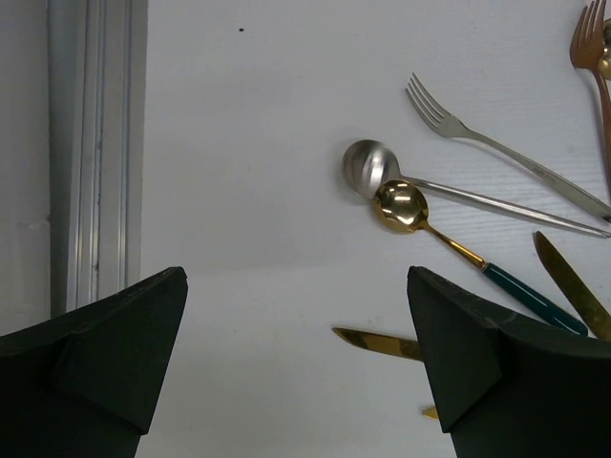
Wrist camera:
Seen from the reverse side of a transparent slide of this photo, which side of the gold knife at pixel 593,312 is the silver fork at pixel 435,116 on: left or right? Right.
Rotate this picture by 180°. Which side is the silver fork at pixel 435,116 on relative to the gold knife at pixel 593,312, right or left? Right.
To set a cup at the far left of the pair in the image, next to which object should it go, the silver spoon at pixel 369,164 or the dark green handle at pixel 537,302? The silver spoon.
Sliding the dark green handle at pixel 537,302 toward the gold spoon at pixel 399,204? Push it right or left, as the camera sees it? Left.
If you read the photo like a line of Hebrew text, does the gold spoon at pixel 399,204 come before or after the middle? Before.
